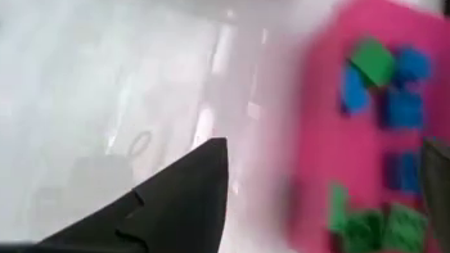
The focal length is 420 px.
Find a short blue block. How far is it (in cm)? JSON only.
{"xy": [354, 91], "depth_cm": 30.6}
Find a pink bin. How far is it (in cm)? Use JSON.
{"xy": [346, 145], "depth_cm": 32.8}
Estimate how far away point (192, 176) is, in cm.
8.1
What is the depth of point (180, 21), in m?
0.30
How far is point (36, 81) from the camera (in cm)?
25.4
